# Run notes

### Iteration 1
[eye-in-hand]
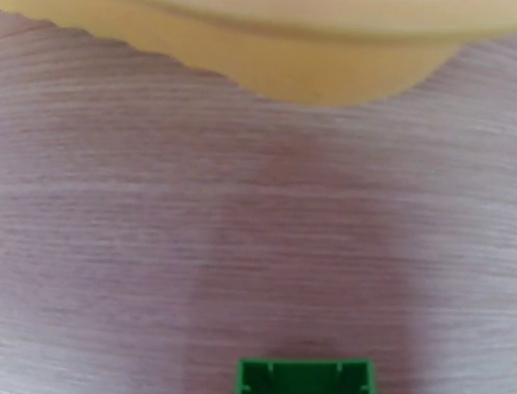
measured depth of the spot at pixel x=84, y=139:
0.112 metres

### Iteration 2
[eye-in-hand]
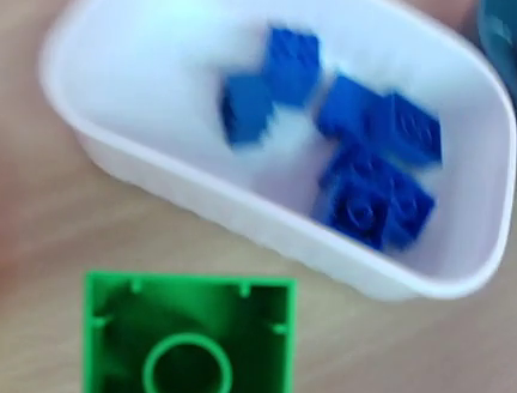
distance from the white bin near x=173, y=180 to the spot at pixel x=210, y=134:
0.070 metres
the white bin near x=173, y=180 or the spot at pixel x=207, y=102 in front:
the white bin near x=173, y=180

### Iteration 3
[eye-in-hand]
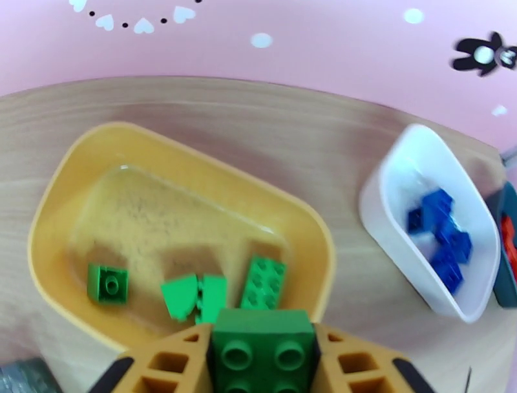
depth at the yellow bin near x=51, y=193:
0.171 metres
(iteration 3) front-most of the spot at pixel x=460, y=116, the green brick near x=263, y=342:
the green brick near x=263, y=342
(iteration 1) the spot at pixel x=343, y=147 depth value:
0.105 metres

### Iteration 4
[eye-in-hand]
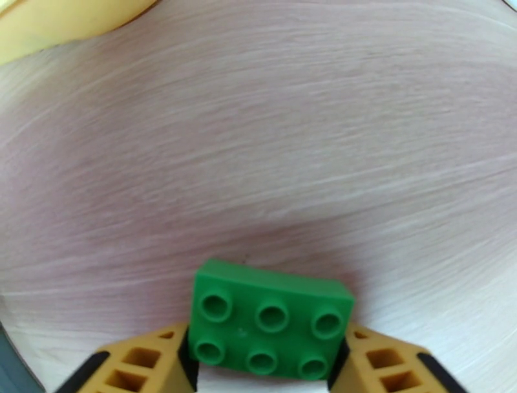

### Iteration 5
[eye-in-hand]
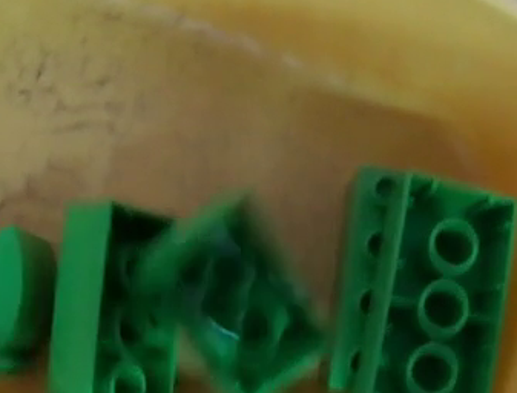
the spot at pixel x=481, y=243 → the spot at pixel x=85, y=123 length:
0.128 metres
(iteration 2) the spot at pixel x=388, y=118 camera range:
0.278 metres
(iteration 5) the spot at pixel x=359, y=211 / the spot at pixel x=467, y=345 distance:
0.046 metres

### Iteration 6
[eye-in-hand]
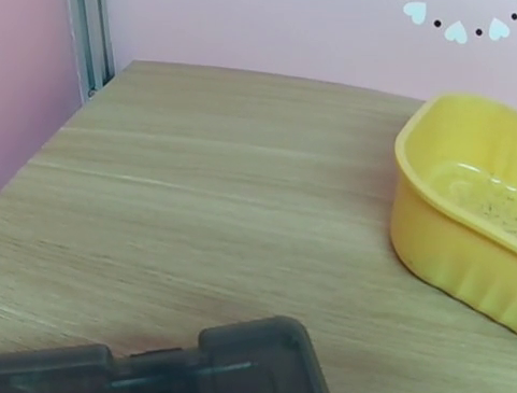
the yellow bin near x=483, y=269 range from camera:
0.207 metres
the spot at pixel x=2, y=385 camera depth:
0.123 metres
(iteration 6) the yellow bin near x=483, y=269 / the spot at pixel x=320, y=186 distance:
0.134 metres
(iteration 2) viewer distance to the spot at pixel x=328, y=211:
0.242 metres
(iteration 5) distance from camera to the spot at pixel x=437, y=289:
0.150 metres
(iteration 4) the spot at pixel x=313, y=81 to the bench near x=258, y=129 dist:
0.027 metres
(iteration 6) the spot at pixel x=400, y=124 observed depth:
0.389 metres
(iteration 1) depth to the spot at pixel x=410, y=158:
0.104 metres
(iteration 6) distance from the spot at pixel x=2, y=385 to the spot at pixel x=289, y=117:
0.316 metres
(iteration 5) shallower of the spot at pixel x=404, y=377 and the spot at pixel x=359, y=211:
the spot at pixel x=404, y=377
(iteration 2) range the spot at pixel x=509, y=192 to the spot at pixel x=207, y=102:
0.179 metres
